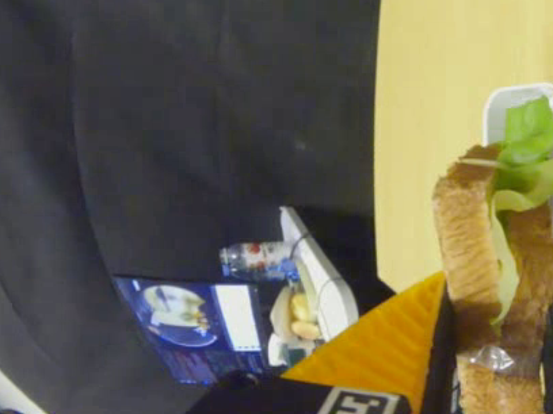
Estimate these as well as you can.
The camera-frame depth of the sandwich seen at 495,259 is 0.111 m.
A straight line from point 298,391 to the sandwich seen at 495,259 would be 0.070 m long.
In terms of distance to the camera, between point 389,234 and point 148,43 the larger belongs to point 148,43.
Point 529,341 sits 0.110 m from the camera.
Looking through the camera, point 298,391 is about 0.087 m away.
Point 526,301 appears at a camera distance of 0.110 m.
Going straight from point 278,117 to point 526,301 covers 0.851 m.
